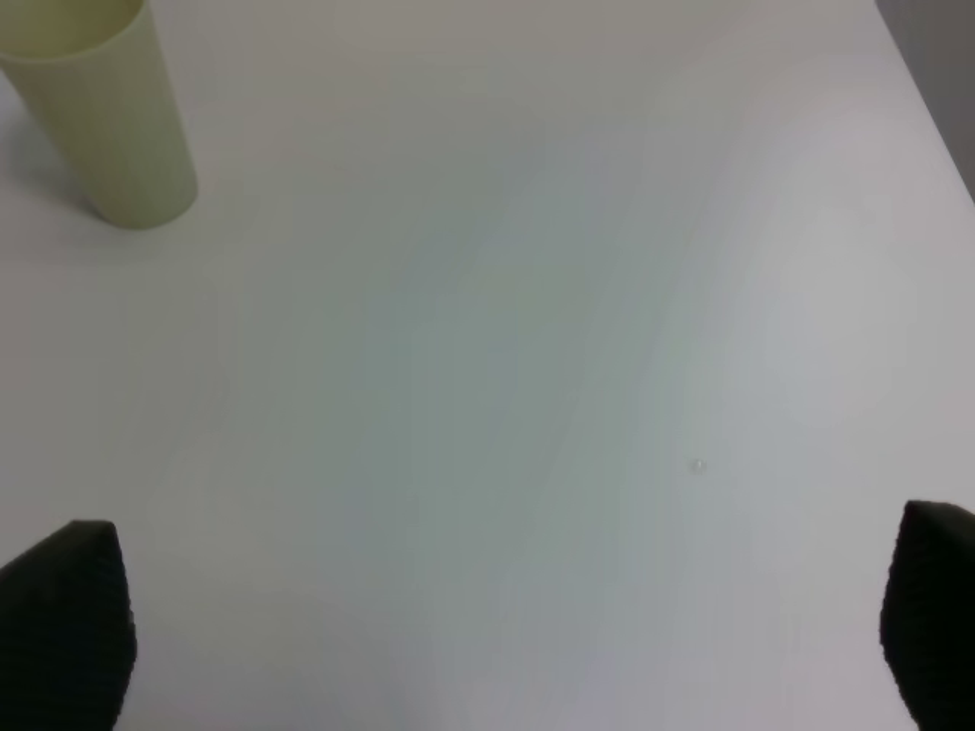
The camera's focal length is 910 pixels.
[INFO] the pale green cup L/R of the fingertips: left
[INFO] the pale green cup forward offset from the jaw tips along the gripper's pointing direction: 0.306 m
